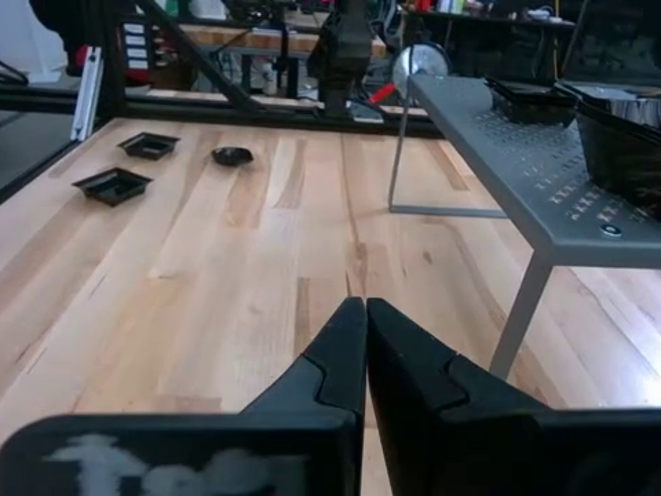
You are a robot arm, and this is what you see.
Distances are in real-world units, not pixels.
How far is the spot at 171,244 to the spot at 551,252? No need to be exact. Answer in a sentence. Going straight from the spot at 171,244 to the spot at 551,252 covers 35 centimetres.
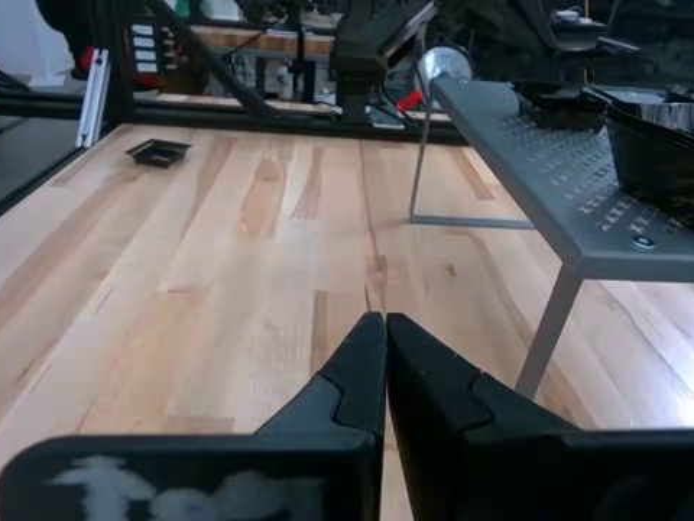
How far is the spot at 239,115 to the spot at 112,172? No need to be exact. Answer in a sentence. Going straight from the spot at 239,115 to the spot at 112,172 covers 25 centimetres.
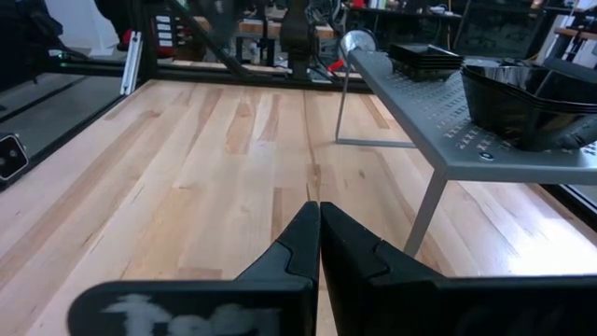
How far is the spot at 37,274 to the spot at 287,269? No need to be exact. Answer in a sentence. Going straight from the spot at 37,274 to the spot at 287,269 covers 31 centimetres.
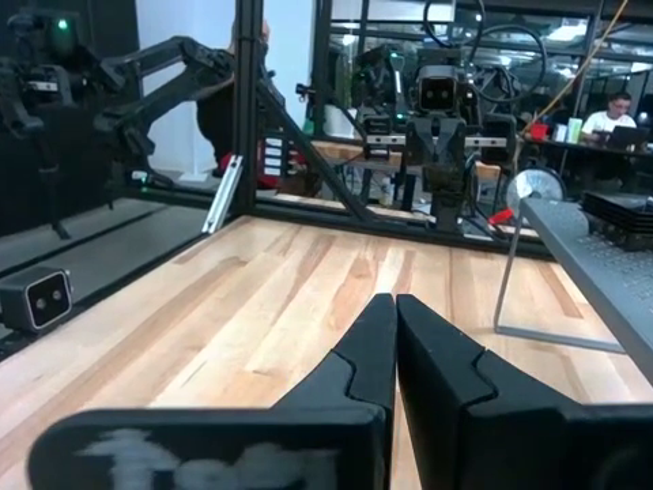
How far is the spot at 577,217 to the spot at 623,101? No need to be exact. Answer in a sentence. Going straight from the spot at 577,217 to the spot at 623,101 covers 391 centimetres.
